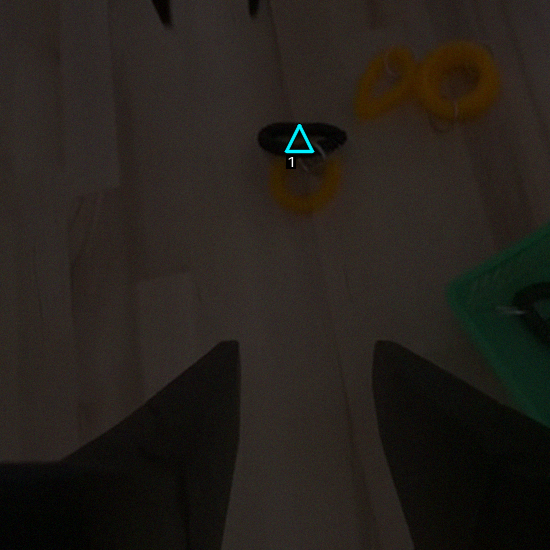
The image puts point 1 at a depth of 36.0 centimeters.
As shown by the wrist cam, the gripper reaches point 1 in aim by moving up.
